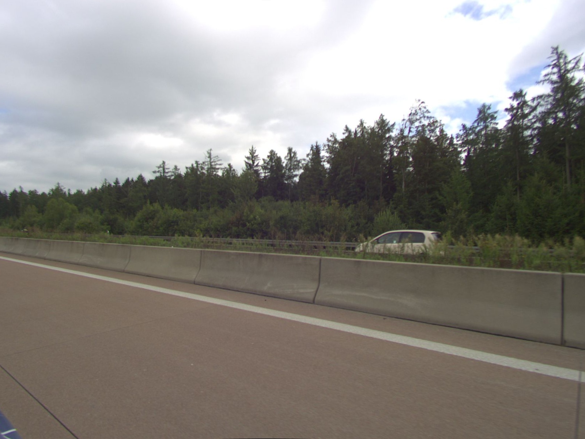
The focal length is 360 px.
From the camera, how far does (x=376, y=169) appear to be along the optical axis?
243 feet

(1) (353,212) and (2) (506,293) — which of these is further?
(1) (353,212)

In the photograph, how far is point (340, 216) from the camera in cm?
4635

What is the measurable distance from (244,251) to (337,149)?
72953mm

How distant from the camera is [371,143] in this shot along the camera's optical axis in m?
74.7

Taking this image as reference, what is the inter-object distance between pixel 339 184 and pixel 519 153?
3187cm

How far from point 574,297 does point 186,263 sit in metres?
7.68

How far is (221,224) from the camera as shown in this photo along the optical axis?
6170 cm

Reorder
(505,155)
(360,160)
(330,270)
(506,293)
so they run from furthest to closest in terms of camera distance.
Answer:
(360,160) → (505,155) → (330,270) → (506,293)

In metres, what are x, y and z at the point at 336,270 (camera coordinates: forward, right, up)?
(6.50, 0.77, -0.88)

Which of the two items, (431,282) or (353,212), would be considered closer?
(431,282)

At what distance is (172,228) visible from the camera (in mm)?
69933

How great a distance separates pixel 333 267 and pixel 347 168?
68.6m

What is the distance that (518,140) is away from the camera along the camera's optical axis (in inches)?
2332

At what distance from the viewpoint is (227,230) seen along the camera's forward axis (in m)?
58.7

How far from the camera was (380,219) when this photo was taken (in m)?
50.1

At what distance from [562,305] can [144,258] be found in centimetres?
963

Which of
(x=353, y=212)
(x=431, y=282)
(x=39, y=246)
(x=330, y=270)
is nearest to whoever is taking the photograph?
(x=431, y=282)

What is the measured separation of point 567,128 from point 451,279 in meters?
63.8

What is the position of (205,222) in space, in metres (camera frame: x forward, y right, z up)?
(68.56, -16.56, -0.50)

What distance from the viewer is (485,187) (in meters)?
73.3

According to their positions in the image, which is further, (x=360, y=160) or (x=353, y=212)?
(x=360, y=160)

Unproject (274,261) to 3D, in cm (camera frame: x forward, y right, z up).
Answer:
(744, -38, -83)
